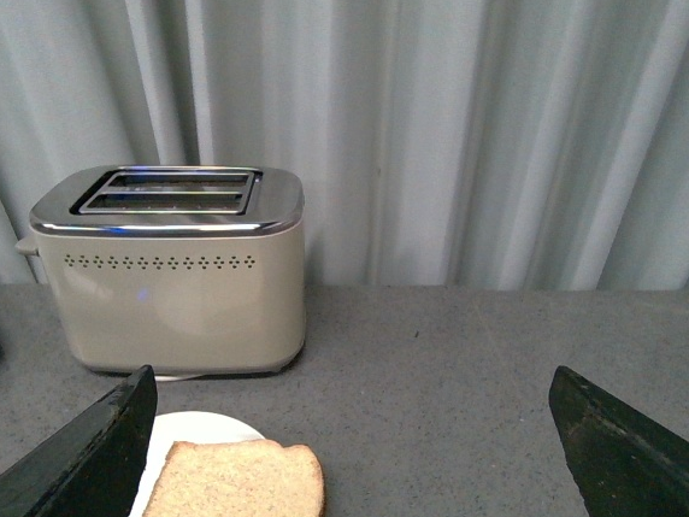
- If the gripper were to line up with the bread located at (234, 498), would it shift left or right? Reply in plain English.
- Hmm, left.
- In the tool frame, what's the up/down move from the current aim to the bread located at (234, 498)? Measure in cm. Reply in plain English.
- Offset is 25.9 centimeters down.
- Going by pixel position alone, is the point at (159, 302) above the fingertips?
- Yes.
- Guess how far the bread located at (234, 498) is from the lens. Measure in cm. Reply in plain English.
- Looks like 36.0 centimeters.
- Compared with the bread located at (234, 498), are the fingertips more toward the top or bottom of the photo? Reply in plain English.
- The fingertips are closer to the top edge than the bread located at (234, 498).
